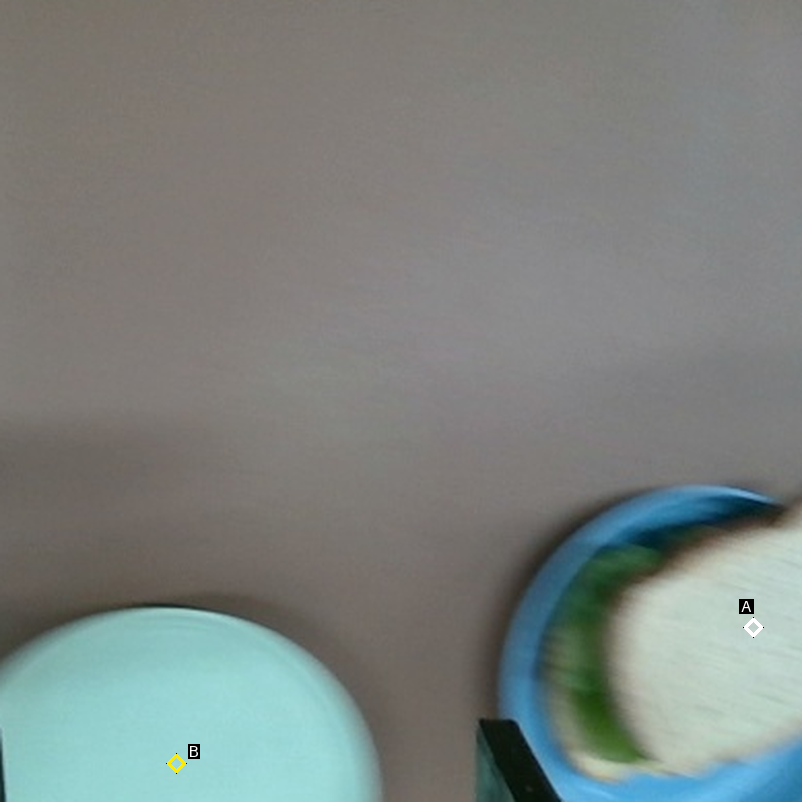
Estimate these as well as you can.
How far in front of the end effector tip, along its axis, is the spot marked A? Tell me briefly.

Estimated 21.2 centimeters.

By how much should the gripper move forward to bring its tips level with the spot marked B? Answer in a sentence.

The spot marked B is 21.5 centimeters ahead.

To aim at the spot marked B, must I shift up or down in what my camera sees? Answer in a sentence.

Camera frame says down.

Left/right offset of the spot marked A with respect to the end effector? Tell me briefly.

22.9 centimeters to the right, roughly.

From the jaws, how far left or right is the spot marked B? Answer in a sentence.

My estimate is 4.8 centimeters to the left.

